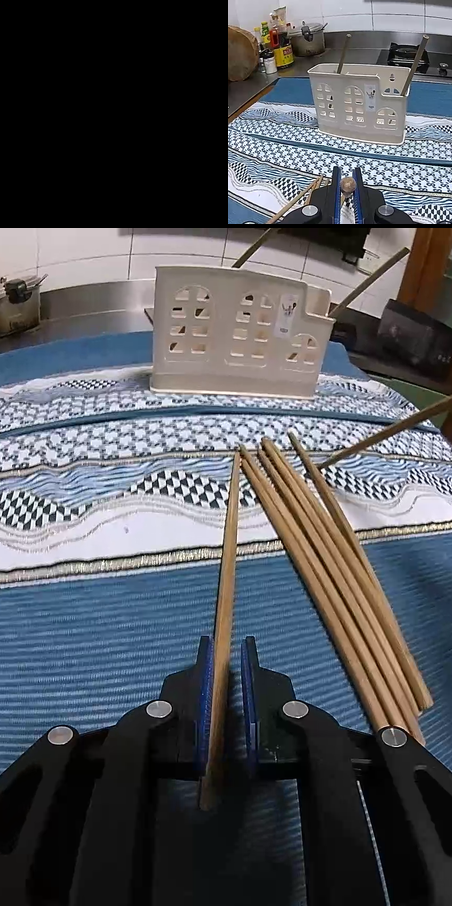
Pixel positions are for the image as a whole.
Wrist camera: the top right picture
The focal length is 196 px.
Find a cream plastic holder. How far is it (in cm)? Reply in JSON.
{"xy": [361, 105], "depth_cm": 36.2}
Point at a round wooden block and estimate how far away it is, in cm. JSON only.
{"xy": [232, 52], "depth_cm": 83.0}
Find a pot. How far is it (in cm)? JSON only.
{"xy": [310, 38], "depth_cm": 100.5}
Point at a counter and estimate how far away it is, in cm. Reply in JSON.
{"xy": [249, 86], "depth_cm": 83.3}
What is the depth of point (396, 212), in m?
0.078
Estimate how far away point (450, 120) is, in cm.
43.6
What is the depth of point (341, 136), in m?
0.420
